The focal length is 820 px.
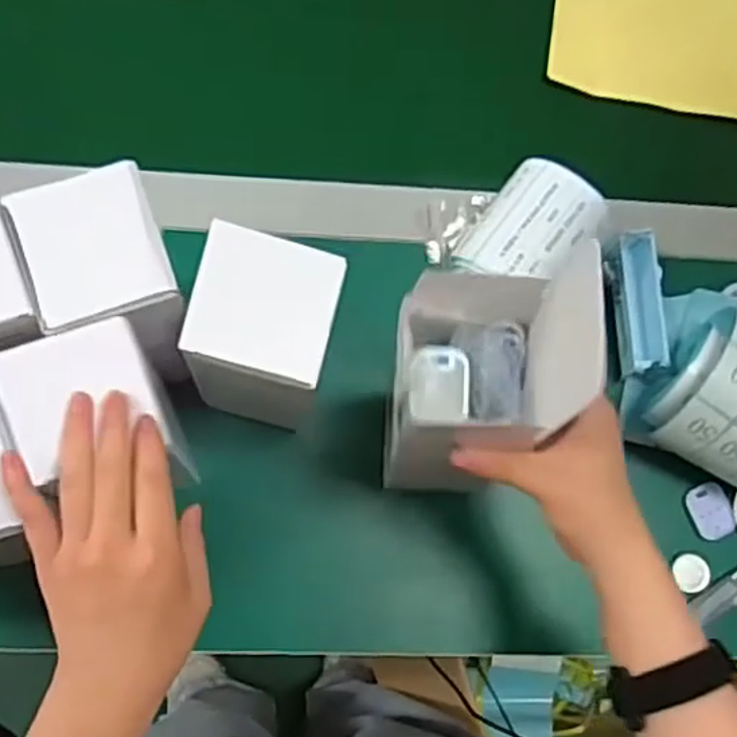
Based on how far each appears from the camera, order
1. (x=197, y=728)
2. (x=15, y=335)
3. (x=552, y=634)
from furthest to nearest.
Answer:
(x=197, y=728) > (x=552, y=634) > (x=15, y=335)

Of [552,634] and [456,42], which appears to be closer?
[552,634]

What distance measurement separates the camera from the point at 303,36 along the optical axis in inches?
32.11

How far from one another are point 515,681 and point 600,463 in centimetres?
70.0

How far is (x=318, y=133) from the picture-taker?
0.842 meters

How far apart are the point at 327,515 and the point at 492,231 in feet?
0.752

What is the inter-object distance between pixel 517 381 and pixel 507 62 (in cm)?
42.4

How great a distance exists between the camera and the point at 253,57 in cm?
82.2

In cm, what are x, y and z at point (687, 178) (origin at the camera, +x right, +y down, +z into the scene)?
(26.1, -14.8, 71.0)

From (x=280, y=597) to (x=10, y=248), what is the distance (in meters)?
0.301

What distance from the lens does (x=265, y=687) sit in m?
1.166

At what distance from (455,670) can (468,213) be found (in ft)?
1.693

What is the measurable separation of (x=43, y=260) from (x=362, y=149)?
0.469 meters

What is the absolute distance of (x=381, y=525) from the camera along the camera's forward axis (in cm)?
60.0

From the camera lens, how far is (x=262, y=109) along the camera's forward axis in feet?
2.742

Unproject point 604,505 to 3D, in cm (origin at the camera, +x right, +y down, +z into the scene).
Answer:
(12.3, 7.3, 42.2)

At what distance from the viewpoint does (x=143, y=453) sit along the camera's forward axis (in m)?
0.393

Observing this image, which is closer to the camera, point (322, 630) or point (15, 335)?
point (15, 335)

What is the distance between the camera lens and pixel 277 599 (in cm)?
58.6

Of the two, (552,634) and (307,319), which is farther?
(552,634)

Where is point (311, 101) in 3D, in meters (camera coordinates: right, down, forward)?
(-0.054, -0.243, 0.835)

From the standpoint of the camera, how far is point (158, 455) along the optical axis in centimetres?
39.5

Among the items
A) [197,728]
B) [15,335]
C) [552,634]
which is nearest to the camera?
[15,335]
